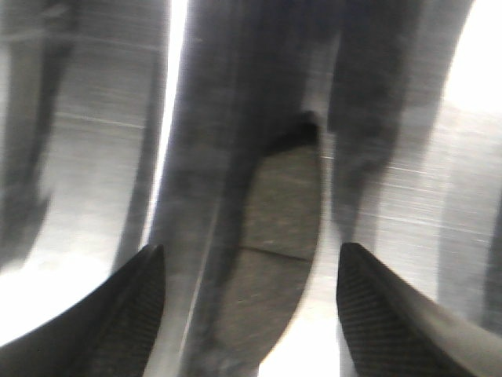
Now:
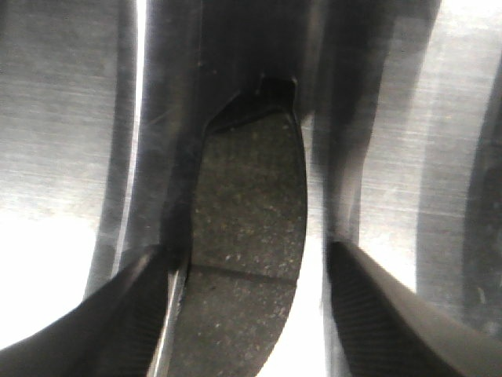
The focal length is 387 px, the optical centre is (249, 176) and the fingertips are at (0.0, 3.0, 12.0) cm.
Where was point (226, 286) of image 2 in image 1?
[266, 262]
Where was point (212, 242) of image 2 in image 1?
[258, 230]
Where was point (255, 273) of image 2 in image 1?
[289, 255]
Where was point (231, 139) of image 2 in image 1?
[278, 159]
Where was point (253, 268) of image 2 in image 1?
[288, 251]
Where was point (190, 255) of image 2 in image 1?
[240, 240]
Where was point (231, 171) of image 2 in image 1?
[276, 181]
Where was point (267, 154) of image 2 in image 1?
[303, 170]
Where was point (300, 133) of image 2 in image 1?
[319, 160]
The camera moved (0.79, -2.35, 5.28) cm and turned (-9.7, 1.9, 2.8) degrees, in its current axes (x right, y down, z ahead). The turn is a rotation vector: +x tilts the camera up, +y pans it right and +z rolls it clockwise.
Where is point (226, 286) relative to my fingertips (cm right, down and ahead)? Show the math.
In image 1: (266, 262)
Lens distortion: small
Without the rotation = (266, 262) rotated by (9.7, -1.9, -2.8) degrees = (255, 194)
Shift in y = 194 - 286 = -92 px
Pixels from centre = 194 - 176 = 18 px
Depth = (focal length * move down - pixels from centre * move ahead) / shift = (387 * (-2.35) - 18 * 5.28) / (-92) = (-909.45 - 95.04) / (-92) = -1004.49 / (-92) = 10.9 cm
Right of the camera = (x - centre x) * depth / focal length = (226 - 249) * 10.9 / 387 = -0.6 cm
Down from the camera = (y - centre y) * depth / focal length = (286 - 176) * 10.9 / 387 = 3.1 cm
Offset = (right, down, depth) - fingertips = (-0.6, 3.1, 10.9) - (0.0, 3.0, 12.0) = (-0.6, 0.1, -1.1) cm
Would the fingertips close on that exact spot? yes
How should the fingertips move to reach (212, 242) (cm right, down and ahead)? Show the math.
In image 1: (258, 230)
Lens distortion: small
Without the rotation = (258, 230) rotated by (9.7, -1.9, -2.8) degrees = (246, 164)
Shift in y = 164 - 242 = -78 px
Pixels from centre = 164 - 176 = -12 px
Depth = (focal length * move down - pixels from centre * move ahead) / shift = (387 * (-2.35) - (-12) * 5.28) / (-78) = (-909.45 - (-63.36)) / (-78) = -846.09 / (-78) = 10.8 cm
Right of the camera = (x - centre x) * depth / focal length = (212 - 249) * 10.8 / 387 = -1.0 cm
Down from the camera = (y - centre y) * depth / focal length = (242 - 176) * 10.8 / 387 = 1.8 cm
Offset = (right, down, depth) - fingertips = (-1.0, 1.8, 10.8) - (0.0, 3.0, 12.0) = (-1.0, -1.2, -1.2) cm
Would the fingertips close on that exact spot? maybe
